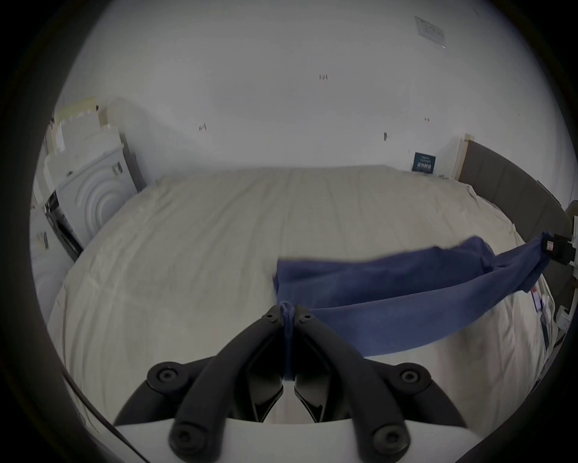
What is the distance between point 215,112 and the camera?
686mm

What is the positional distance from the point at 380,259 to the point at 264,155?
0.766 meters

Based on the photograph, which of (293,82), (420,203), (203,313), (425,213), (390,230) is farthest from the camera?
(293,82)

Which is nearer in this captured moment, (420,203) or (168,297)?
(168,297)

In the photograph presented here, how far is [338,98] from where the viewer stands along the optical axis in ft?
2.073

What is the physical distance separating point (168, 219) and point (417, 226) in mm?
770

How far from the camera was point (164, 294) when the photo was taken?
26.7cm

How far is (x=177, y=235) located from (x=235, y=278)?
25.1 centimetres

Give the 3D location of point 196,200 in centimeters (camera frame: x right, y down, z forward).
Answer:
(-34.6, -11.7, 56.7)

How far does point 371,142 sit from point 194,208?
0.884 meters

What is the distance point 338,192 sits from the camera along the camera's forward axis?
555 millimetres

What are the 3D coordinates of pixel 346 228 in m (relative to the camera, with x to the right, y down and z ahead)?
(0.140, -0.010, 0.404)

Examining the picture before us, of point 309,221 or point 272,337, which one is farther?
point 309,221

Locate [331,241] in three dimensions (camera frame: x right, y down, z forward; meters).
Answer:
(0.092, 0.021, 0.369)

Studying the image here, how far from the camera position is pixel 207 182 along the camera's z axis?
0.713m

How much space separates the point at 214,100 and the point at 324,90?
545 millimetres

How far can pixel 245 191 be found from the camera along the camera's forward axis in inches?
23.24

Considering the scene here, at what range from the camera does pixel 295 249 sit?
354 millimetres

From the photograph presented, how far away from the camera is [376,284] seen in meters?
0.258

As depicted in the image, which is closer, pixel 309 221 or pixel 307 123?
pixel 309 221

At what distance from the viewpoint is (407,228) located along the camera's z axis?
39.4cm

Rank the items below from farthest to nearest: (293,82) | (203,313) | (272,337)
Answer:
(293,82), (203,313), (272,337)

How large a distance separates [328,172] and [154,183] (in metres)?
0.989
